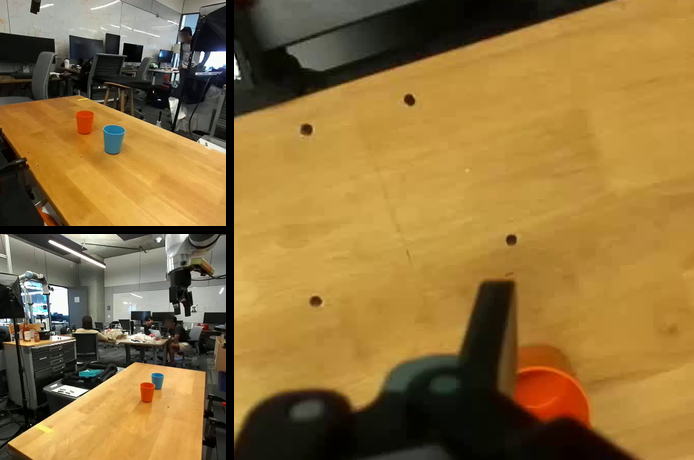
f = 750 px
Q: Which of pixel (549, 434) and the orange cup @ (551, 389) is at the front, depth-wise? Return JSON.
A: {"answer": "pixel (549, 434)"}
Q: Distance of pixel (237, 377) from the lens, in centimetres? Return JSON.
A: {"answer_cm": 64}
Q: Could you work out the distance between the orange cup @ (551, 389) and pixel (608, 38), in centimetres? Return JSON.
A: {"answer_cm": 28}
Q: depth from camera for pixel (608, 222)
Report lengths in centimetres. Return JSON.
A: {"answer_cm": 59}
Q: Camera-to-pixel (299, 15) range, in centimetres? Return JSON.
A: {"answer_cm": 59}
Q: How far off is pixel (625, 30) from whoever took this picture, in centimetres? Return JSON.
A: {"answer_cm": 56}
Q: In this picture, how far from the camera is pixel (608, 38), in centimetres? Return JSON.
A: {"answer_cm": 57}
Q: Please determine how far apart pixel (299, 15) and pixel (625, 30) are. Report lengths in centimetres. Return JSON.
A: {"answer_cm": 25}
